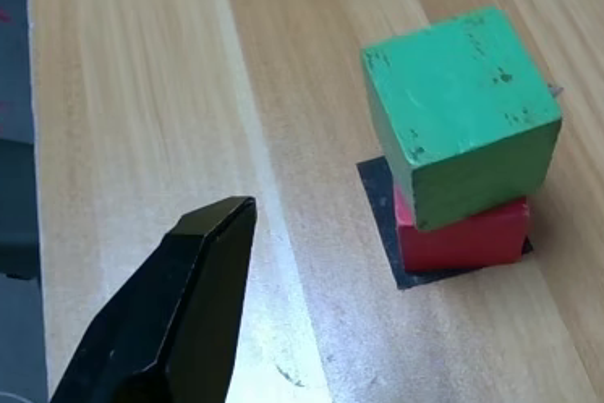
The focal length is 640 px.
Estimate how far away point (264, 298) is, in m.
0.230
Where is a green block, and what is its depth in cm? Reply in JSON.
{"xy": [465, 114], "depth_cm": 17.1}
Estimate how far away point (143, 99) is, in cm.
27.6
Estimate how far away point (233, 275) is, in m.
0.111
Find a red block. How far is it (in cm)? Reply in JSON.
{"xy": [486, 238], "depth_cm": 20.9}
